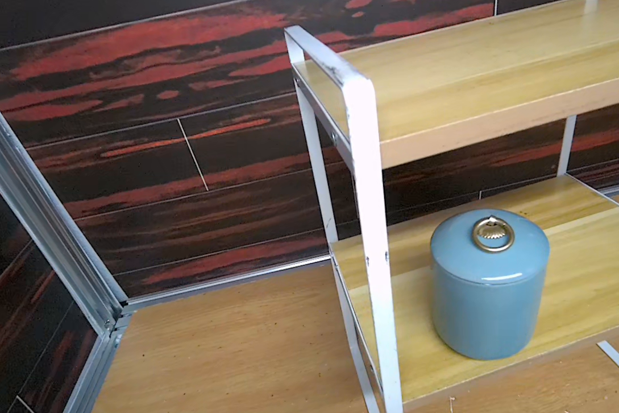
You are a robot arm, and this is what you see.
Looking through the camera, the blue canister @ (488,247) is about 9.1 inches away.
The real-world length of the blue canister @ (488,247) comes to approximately 3.8 inches.
